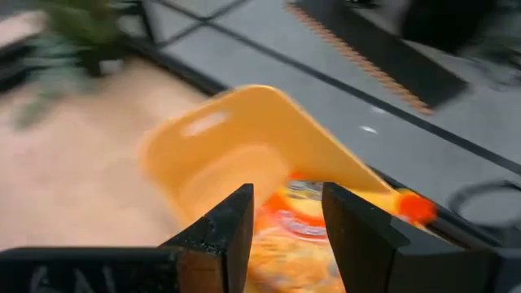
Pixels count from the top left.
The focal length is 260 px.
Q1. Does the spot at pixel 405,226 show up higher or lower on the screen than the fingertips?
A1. lower

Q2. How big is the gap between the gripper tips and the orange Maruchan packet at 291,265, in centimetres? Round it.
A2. 9

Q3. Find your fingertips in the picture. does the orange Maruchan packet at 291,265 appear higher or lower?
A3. lower

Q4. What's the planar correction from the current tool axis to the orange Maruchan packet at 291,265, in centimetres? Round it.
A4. right: 1, down: 8

